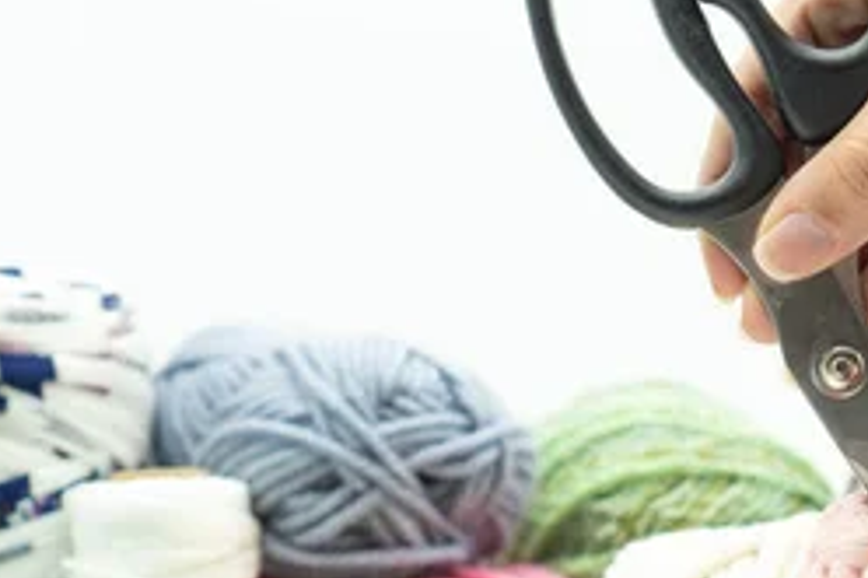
Estimate depth: the blue yarn ball @ (348, 453).
A) 2095 mm B) 1054 mm
Answer:
B) 1054 mm
Estimate the distance that separates the black handled scissors @ (764, 155) and the blue yarn ball @ (348, 453).
A) 279 mm B) 1197 mm C) 578 mm
Answer:
A) 279 mm
